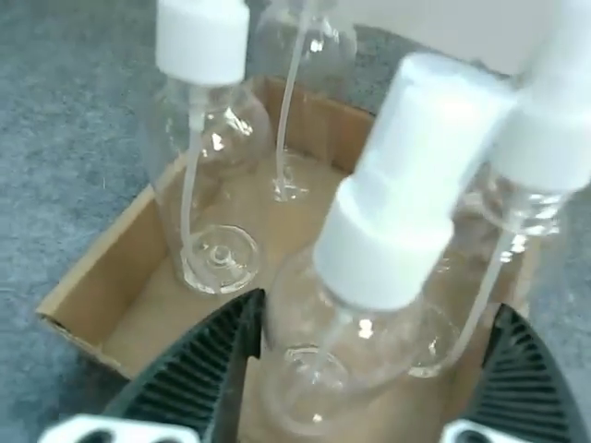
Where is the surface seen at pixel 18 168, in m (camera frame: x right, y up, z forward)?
(-0.149, 0.028, 0.217)

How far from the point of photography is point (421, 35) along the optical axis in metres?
0.316

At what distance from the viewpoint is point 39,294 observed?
18.2 cm

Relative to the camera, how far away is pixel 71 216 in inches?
8.08

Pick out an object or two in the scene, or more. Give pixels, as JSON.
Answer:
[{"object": "bottle", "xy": [369, 342]}]

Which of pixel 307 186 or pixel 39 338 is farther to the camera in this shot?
pixel 307 186

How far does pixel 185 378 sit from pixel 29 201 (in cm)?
17.1

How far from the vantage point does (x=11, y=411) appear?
15.7 centimetres

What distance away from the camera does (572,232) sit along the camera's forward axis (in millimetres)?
237

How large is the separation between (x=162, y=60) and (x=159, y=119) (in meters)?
0.023

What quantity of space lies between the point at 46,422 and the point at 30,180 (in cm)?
12.1

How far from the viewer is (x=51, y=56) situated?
26.6 cm

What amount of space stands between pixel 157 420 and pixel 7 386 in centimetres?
12.6

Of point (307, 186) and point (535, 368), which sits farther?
point (307, 186)

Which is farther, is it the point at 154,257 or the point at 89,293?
the point at 154,257

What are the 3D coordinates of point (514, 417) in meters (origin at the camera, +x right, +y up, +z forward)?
(0.040, -0.037, 0.080)

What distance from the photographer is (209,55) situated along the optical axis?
0.335 feet

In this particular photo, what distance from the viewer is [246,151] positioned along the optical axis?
0.417 ft
